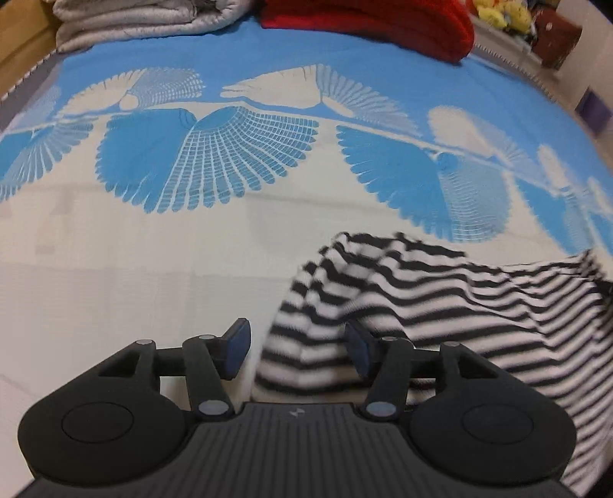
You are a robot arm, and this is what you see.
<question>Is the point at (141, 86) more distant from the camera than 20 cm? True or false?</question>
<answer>true</answer>
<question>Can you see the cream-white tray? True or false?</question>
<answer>false</answer>
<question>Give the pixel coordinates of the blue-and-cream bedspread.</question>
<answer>(153, 276)</answer>
